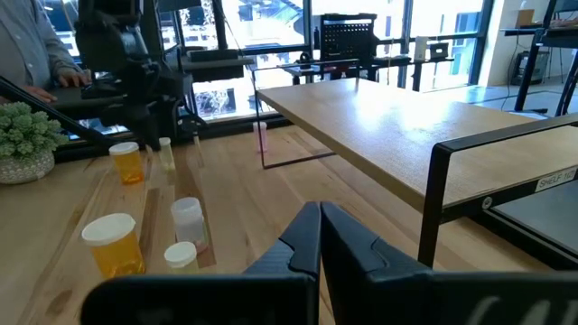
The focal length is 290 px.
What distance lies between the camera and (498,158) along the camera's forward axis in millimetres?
202

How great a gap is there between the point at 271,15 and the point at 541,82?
3976mm

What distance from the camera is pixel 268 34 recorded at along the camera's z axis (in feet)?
11.853

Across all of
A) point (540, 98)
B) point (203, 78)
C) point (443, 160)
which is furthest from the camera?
point (540, 98)

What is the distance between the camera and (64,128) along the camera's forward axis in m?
0.600

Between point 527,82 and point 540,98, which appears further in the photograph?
point 540,98

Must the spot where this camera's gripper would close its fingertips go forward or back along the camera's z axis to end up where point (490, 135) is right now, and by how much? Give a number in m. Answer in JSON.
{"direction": "forward", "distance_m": 0.042}

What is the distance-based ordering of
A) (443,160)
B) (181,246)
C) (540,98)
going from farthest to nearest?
(540,98)
(181,246)
(443,160)

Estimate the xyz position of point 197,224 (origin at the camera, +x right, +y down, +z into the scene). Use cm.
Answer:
(-11.2, 7.0, 33.2)

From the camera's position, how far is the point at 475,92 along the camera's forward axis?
13.493 feet

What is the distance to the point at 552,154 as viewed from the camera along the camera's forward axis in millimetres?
203

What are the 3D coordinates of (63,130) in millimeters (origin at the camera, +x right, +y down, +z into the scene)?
(-481, -68, 598)

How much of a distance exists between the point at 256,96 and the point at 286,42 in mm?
3477

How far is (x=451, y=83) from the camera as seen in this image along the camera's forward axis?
4.213 m

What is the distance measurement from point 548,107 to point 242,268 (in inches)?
171.46

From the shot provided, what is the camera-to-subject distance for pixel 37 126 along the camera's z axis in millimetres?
512

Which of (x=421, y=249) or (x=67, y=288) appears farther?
(x=67, y=288)

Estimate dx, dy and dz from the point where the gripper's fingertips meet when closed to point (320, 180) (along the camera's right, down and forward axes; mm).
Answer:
(32, 10, 390)

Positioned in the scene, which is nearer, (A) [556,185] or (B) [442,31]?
(A) [556,185]

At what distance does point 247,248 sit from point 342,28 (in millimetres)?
2573

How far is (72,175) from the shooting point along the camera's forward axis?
0.565 metres

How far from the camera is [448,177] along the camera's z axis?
18.0cm

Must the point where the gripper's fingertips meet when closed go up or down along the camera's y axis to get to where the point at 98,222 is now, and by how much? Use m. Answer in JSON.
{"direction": "down", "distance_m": 0.042}

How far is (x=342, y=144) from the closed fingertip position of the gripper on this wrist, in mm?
138

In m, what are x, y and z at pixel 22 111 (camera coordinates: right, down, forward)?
(-0.487, -0.092, 0.514)

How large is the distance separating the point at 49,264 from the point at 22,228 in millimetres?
124

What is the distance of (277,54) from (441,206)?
3832 millimetres
